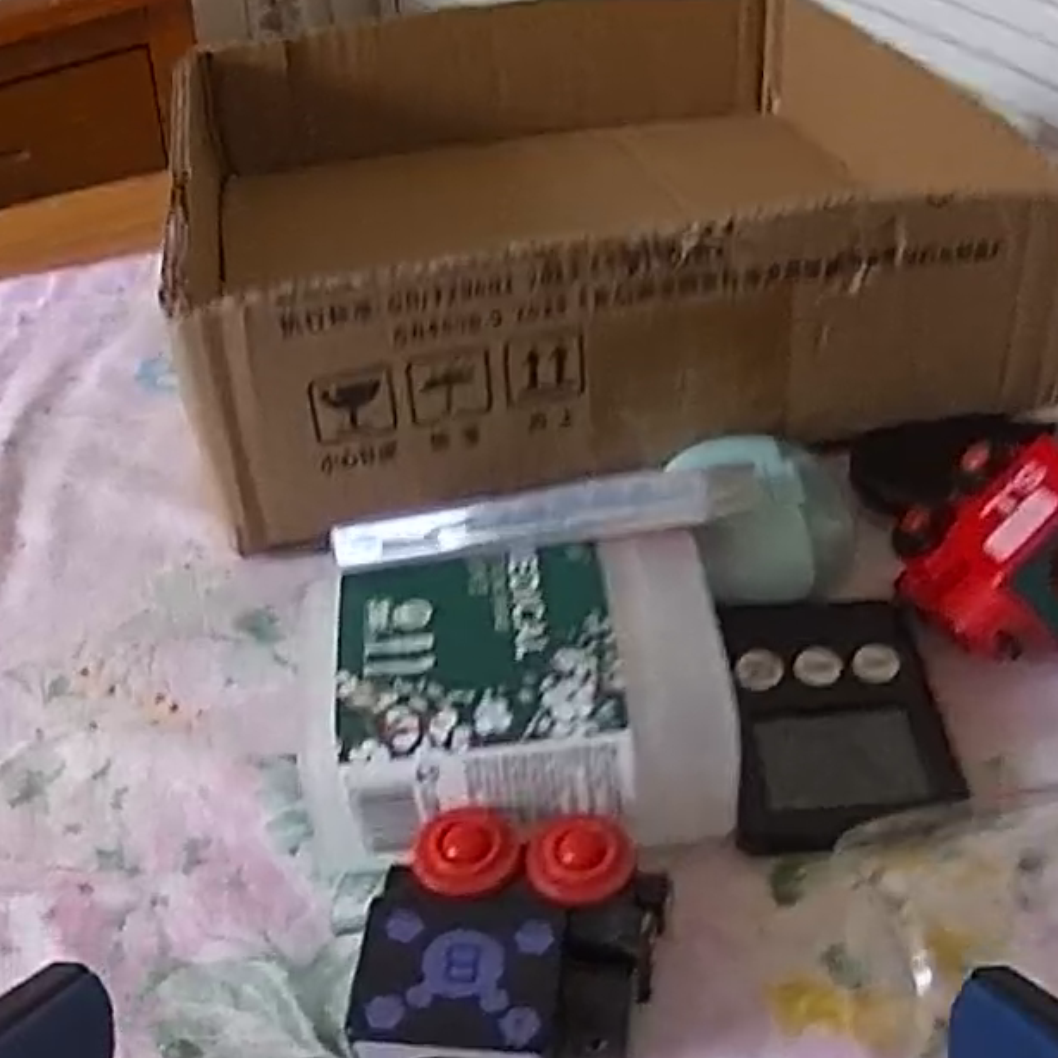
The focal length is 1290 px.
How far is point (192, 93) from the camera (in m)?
0.414
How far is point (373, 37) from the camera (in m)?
0.463
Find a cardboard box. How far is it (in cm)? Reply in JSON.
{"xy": [629, 235], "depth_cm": 29.1}
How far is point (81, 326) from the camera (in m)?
0.429
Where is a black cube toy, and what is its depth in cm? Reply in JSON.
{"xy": [505, 965], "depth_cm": 21.2}
